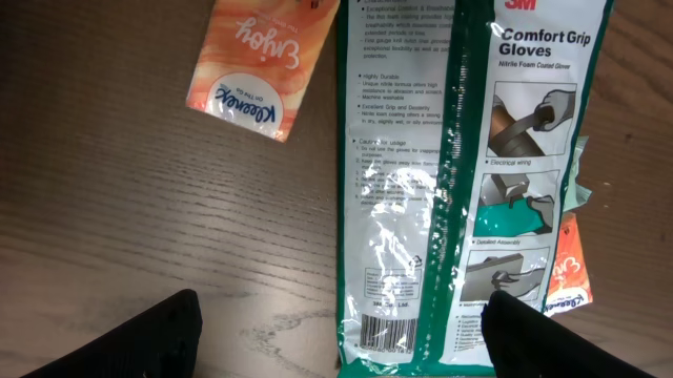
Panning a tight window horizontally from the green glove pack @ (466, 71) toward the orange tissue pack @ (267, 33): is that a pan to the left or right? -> Left
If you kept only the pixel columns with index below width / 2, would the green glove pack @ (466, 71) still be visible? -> No
